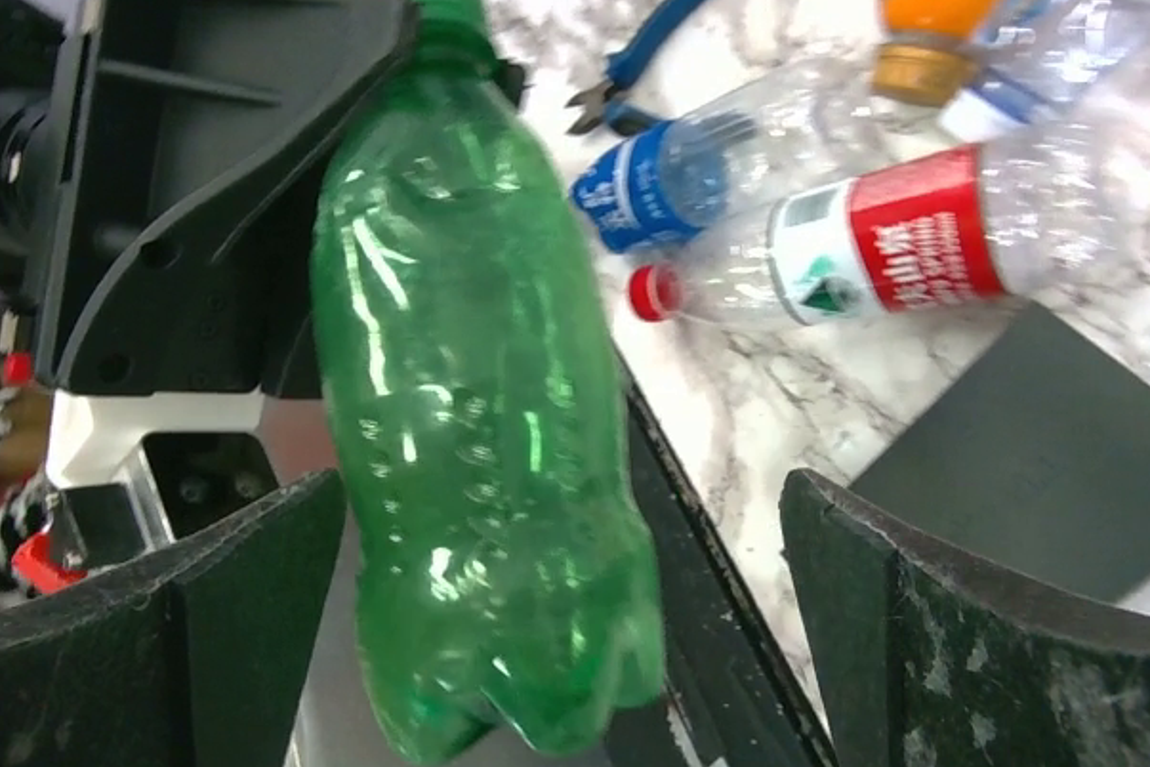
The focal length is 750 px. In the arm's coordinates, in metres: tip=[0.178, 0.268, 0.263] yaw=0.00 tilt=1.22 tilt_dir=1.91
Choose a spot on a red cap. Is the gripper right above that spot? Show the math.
Red cap: pixel (653, 289)
Going straight down, the gripper lands at: (560, 483)
Error right in the picture ≈ -0.134 m (measured in the arm's xy plane; from this camera angle, the point appears right of the landing spot)
Error up in the picture ≈ 0.129 m
Picture right, in the arm's axes = (cos(yaw), sin(yaw)) = (cos(0.00), sin(0.00)) = (1.000, 0.000)
Picture up, in the arm's axes = (-sin(yaw), cos(yaw)) = (0.000, 1.000)
Move = error right · picture right + error up · picture up = -0.134 · (1.000, 0.000) + 0.129 · (0.000, 1.000) = (-0.134, 0.129) m
Goal = tip + move = (0.178, 0.268) + (-0.134, 0.129) = (0.044, 0.397) m
Distance to move = √((-0.134)² + 0.129²) = 0.186 m
Lined up (within 0.02 m)? 0.186 ≥ 0.02, so no
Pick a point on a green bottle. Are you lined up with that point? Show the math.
Green bottle: pixel (510, 603)
Going straight down, the gripper lands at: (560, 483)
Error right in the picture ≈ 0.011 m (measured in the arm's xy plane; from this camera angle, the point appears left of the landing spot)
Error up in the picture ≈ -0.021 m
Picture right, in the arm's axes = (cos(yaw), sin(yaw)) = (cos(0.00), sin(0.00)) = (1.000, 0.000)
Picture up, in the arm's axes = (-sin(yaw), cos(yaw)) = (0.000, 1.000)
Move = error right · picture right + error up · picture up = 0.011 · (1.000, 0.000) + (-0.021) · (0.000, 1.000) = (0.011, -0.021) m
Goal = tip + move = (0.178, 0.268) + (0.011, -0.021) = (0.189, 0.247) m
Distance to move = √(0.011² + (-0.021)²) = 0.024 m
Lined up (within 0.02 m)? 0.024 ≥ 0.02, so no
